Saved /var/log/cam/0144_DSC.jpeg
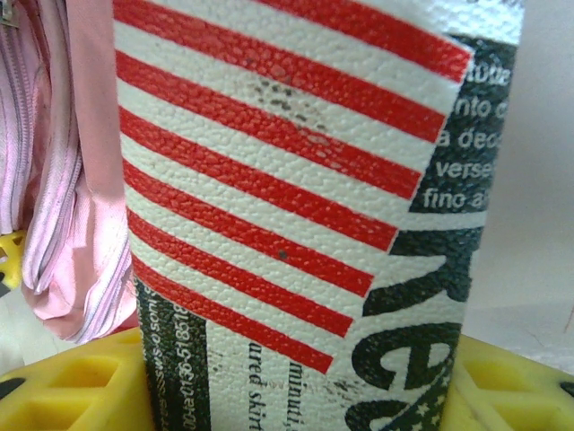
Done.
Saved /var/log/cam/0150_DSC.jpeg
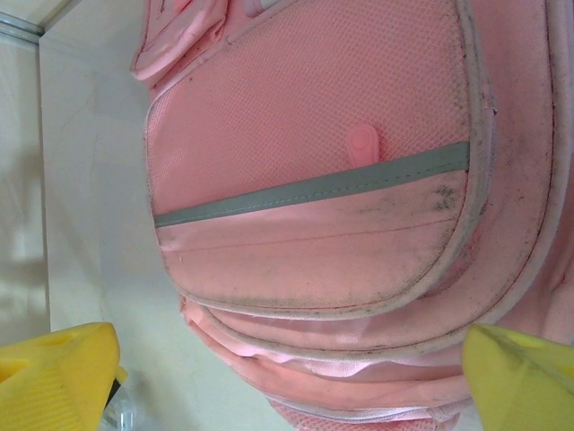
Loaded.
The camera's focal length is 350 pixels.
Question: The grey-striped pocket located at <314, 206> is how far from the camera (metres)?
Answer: 0.155

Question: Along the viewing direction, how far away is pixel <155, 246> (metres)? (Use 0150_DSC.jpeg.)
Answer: 0.438

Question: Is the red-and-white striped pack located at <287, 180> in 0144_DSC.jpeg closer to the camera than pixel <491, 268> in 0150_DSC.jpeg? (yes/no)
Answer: Yes.

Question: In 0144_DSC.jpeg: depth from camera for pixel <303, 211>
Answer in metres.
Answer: 0.051

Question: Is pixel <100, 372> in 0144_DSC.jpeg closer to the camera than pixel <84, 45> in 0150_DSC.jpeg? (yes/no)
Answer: Yes.

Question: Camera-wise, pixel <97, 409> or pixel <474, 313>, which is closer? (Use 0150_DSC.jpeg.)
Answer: pixel <97, 409>

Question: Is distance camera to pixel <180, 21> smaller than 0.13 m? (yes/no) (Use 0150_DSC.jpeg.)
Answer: No.

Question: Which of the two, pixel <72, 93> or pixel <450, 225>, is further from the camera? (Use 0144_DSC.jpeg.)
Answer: pixel <72, 93>

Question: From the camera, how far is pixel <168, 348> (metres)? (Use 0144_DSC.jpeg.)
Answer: 0.063

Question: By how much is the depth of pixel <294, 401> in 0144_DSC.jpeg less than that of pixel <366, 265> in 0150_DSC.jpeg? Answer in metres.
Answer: 0.079

